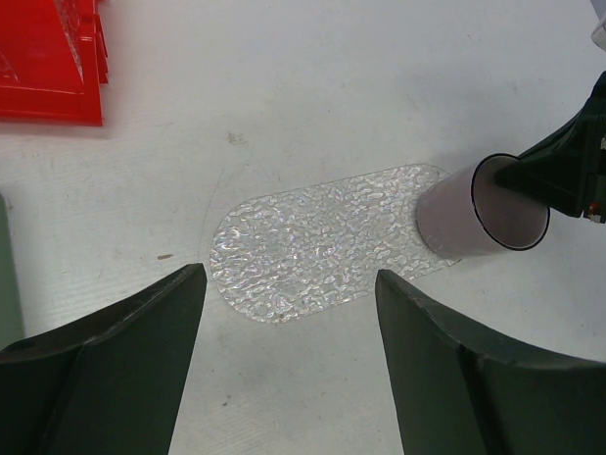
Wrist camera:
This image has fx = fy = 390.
farther one between the spot at pixel (x=411, y=85) and the spot at pixel (x=484, y=184):
the spot at pixel (x=411, y=85)
farther one between the spot at pixel (x=479, y=17) and the spot at pixel (x=297, y=313):
the spot at pixel (x=479, y=17)
farther one between the spot at pixel (x=221, y=328) and the spot at pixel (x=581, y=82):
the spot at pixel (x=581, y=82)
the spot at pixel (x=542, y=39) depth (from camera):
547 millimeters
3D dist the spot at pixel (x=542, y=39) to the spot at pixel (x=411, y=85):
255 millimeters
the spot at pixel (x=297, y=313) / the spot at pixel (x=221, y=328) distance:
68 millimeters
direct distance the spot at pixel (x=581, y=82)–the spot at pixel (x=484, y=184):
336 millimeters
